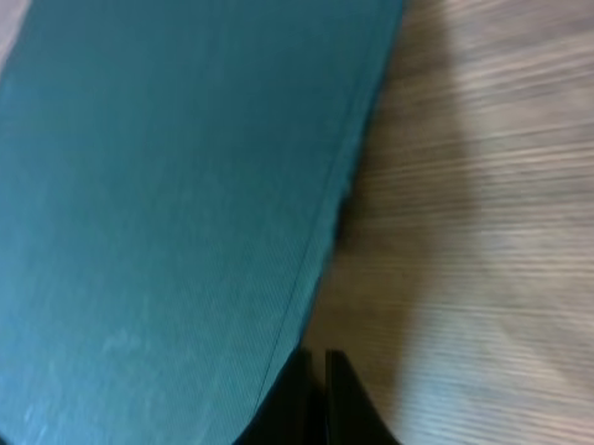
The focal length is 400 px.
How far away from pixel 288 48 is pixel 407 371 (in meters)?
0.115

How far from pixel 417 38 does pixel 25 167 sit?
20.2cm

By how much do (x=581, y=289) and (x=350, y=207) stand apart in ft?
0.231

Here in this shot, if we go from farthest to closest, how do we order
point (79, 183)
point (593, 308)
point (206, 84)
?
point (79, 183), point (206, 84), point (593, 308)

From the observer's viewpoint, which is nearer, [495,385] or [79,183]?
[495,385]

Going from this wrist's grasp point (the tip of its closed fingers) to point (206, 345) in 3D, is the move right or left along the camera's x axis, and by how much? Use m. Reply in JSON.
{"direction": "left", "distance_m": 0.039}

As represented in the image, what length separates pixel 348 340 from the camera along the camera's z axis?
5.85 inches

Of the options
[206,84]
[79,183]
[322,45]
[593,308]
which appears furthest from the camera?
[79,183]

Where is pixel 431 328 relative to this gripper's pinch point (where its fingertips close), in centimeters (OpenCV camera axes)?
(3.9, 0.0, 3.3)

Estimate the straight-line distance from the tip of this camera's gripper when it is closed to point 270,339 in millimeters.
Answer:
50

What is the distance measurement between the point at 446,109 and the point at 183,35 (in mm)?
101

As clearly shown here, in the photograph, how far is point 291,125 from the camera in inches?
5.14

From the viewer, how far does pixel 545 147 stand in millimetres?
99

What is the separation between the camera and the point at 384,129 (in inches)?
4.84

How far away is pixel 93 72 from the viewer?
183 millimetres

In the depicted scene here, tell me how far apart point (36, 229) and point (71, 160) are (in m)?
0.041

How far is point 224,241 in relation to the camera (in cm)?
14.7

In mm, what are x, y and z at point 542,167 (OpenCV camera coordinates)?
(64, -14, 100)

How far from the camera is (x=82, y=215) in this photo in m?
0.186

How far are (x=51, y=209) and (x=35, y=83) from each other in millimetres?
67

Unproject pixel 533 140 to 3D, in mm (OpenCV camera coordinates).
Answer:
(61, -21, 100)

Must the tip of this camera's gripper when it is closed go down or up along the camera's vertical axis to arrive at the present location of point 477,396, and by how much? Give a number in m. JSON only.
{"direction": "down", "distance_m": 0.021}

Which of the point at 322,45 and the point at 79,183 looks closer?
the point at 322,45

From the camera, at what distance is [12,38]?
0.238 meters

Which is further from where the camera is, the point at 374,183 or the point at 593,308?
the point at 374,183

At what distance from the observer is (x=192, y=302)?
15.5cm

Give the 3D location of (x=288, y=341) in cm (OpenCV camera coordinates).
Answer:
(-0.3, 4.1, 13.9)
